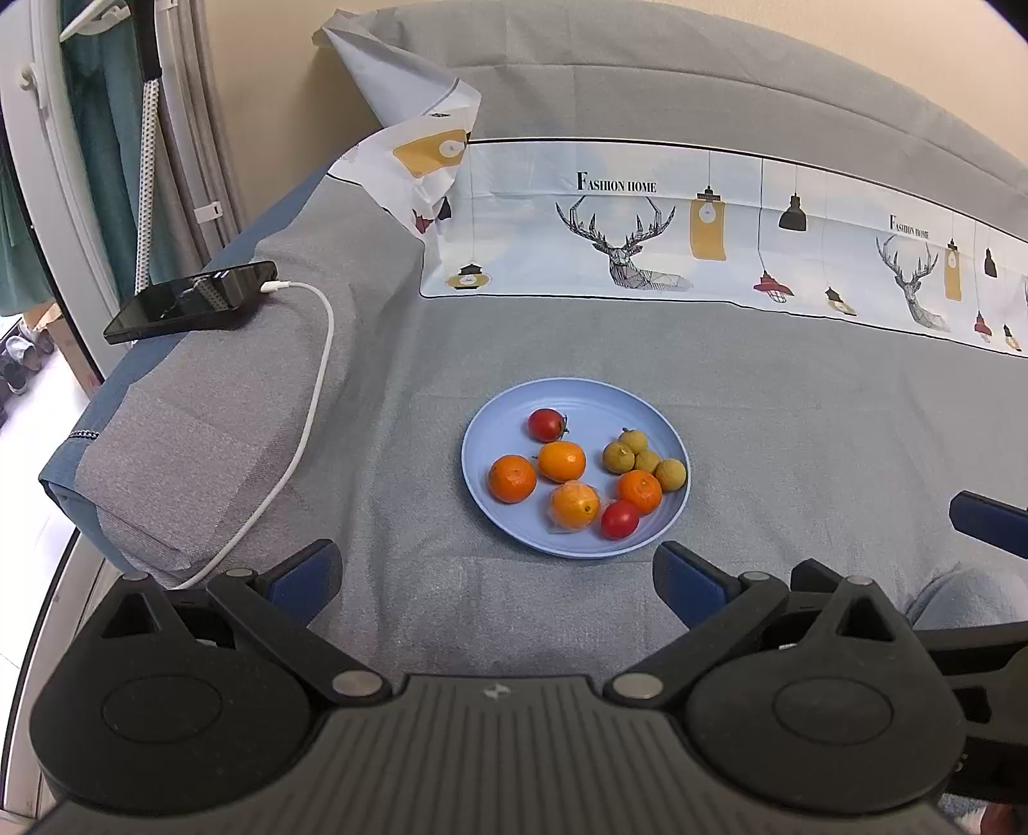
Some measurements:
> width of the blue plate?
19.2 cm.
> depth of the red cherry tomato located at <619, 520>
34.5 cm.
